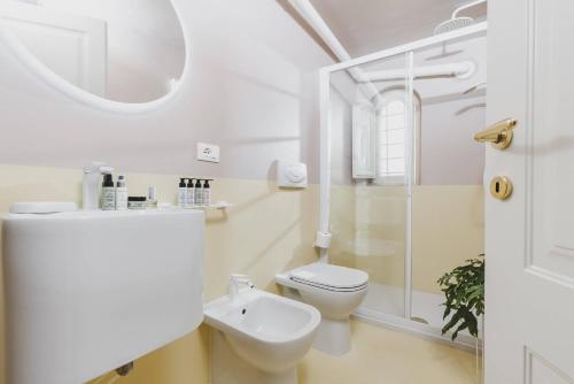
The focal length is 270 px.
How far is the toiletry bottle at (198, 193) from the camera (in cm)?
118.3
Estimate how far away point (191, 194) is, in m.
1.145
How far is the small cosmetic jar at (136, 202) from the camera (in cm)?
89.9
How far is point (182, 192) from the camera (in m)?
1.115
